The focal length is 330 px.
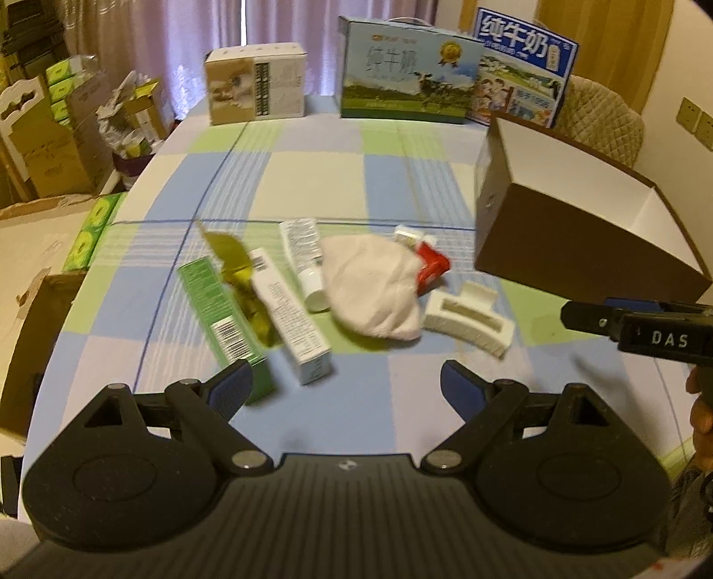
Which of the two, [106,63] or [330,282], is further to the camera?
[106,63]

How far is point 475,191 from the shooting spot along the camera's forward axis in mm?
465

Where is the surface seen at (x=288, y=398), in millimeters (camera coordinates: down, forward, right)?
(92, 253, -48)

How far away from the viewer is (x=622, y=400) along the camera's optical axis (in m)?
0.259

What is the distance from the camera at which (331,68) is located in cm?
132.3

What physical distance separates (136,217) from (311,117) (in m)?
0.382

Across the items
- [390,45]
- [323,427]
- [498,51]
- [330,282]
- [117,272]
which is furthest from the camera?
[498,51]

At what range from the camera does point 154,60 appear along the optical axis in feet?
3.695

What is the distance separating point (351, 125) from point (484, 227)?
35.6 centimetres

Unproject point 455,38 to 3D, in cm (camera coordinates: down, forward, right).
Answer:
(-46.8, 48.2, 20.4)

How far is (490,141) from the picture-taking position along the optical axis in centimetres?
40.6

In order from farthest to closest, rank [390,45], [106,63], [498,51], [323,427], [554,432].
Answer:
1. [106,63]
2. [498,51]
3. [390,45]
4. [323,427]
5. [554,432]

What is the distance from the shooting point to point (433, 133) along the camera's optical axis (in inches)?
23.30

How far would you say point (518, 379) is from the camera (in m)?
0.277

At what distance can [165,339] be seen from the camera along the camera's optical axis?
0.899ft

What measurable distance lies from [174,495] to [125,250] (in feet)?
1.266

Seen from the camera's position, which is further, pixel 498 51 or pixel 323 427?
pixel 498 51

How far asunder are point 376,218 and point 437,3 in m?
1.342

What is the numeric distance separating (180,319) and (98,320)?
0.101 m

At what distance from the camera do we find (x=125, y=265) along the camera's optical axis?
32.4 centimetres

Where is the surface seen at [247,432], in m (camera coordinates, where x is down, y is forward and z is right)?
(0.114, 0.231, -0.078)

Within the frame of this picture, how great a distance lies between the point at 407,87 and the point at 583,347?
54.5cm

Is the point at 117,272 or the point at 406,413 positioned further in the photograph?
the point at 117,272
